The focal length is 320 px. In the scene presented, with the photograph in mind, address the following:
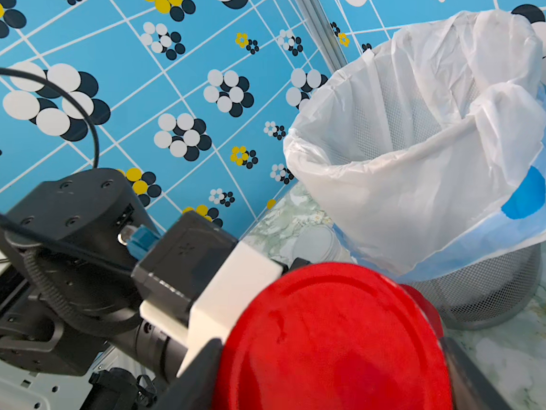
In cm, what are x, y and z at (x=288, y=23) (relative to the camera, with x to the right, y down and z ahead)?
(4.1, -42.7, 77.3)

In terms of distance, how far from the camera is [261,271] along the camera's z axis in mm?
129

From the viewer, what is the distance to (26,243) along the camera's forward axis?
190 millimetres

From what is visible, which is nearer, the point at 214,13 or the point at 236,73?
the point at 214,13

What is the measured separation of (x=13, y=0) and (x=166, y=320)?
2.213ft

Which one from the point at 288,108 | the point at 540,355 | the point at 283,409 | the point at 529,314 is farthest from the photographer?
the point at 288,108

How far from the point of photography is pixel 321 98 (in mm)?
368

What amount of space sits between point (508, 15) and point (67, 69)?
2.276 ft

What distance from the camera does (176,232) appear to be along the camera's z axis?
13.1 cm

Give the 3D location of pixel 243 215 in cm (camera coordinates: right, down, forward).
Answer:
(-7.0, 2.2, 86.8)

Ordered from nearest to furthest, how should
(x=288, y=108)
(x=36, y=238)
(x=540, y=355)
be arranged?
(x=36, y=238), (x=540, y=355), (x=288, y=108)

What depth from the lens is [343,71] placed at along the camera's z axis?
381 mm

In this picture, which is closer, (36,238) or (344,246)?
(36,238)

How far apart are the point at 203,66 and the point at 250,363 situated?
0.73 metres

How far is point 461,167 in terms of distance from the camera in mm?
202

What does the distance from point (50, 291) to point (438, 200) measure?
24.6 centimetres

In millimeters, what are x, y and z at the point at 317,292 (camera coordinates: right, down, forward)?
(13, 23, 91)

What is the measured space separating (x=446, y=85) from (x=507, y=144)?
200 millimetres

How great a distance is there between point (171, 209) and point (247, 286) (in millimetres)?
686

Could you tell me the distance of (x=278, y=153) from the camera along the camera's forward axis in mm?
860

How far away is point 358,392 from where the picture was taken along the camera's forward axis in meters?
0.08

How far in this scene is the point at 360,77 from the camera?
1.233 ft

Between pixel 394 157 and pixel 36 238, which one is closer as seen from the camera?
pixel 36 238
